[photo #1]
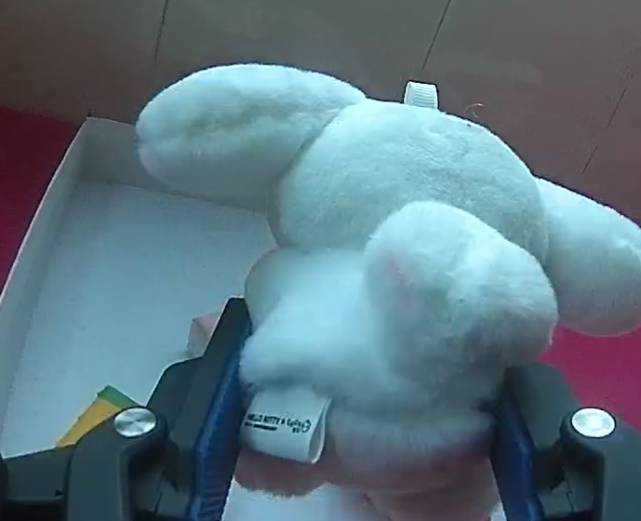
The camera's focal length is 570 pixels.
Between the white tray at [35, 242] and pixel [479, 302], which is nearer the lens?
pixel [479, 302]
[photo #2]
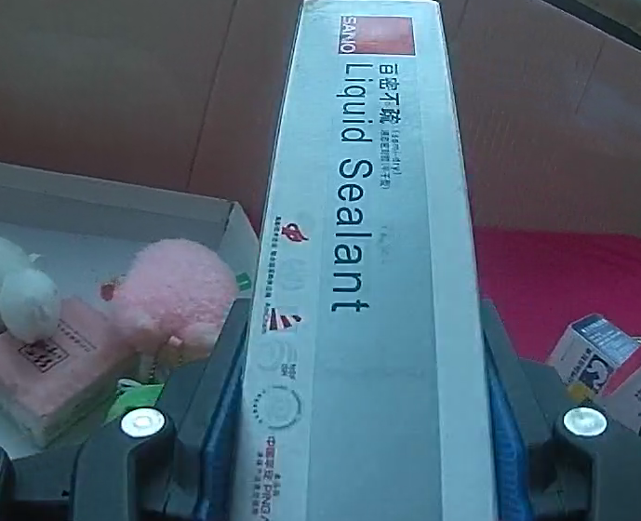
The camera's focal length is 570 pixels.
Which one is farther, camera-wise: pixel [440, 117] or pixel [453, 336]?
pixel [440, 117]
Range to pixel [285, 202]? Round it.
12 cm
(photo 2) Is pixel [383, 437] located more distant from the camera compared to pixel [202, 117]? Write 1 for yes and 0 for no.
0
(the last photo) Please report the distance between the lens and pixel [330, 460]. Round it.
9 cm
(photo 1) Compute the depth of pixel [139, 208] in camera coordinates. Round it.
34 cm
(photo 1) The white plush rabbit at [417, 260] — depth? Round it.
9 cm
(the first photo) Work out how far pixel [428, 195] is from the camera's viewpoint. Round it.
10 cm
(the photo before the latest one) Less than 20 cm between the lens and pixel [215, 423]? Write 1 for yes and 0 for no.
1
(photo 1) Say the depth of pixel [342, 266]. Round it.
10 cm
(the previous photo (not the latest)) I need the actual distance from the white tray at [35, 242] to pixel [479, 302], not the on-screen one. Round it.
23 cm
